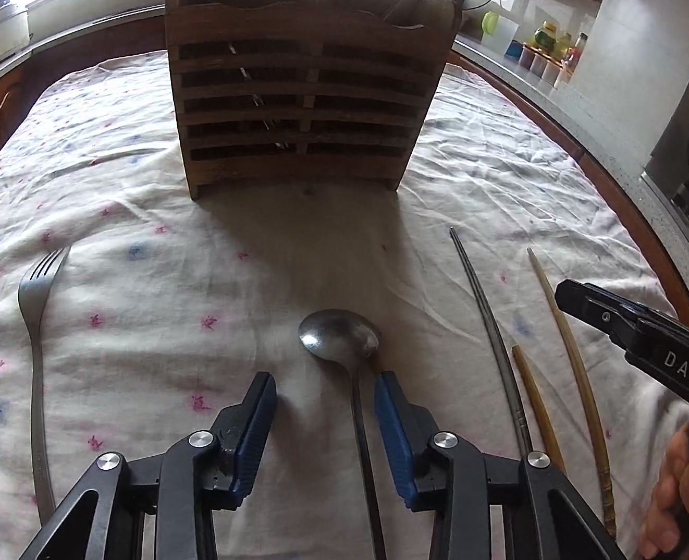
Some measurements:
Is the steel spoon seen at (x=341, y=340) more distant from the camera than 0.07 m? Yep.
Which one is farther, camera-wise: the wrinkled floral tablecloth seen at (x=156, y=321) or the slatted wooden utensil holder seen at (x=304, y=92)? The slatted wooden utensil holder.
